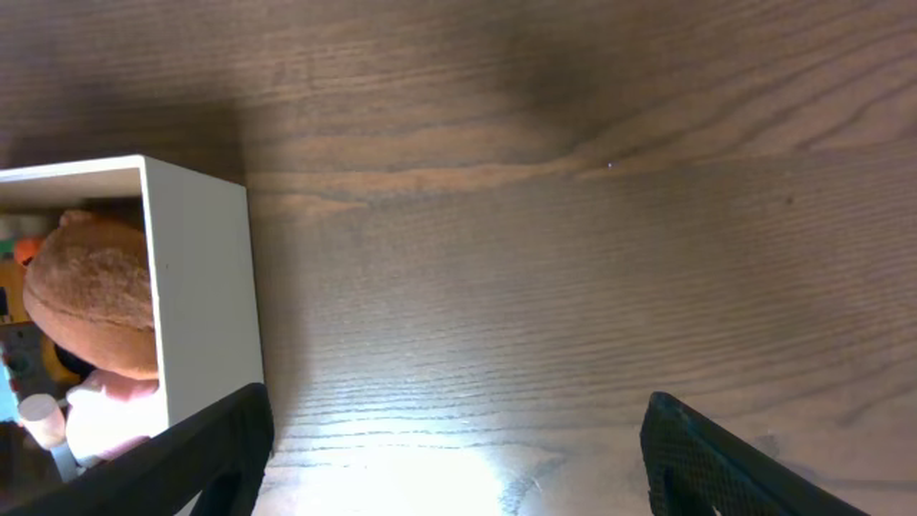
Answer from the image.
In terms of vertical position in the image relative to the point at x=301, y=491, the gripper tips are further up.
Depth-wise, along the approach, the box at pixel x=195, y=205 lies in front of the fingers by 0.165 m.
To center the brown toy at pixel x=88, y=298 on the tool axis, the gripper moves 0.178 m left and 0.040 m down.
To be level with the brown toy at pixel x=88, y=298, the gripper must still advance 0.121 m.
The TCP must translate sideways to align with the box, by 0.140 m left.
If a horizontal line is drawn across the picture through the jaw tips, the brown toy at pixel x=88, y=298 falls above it.
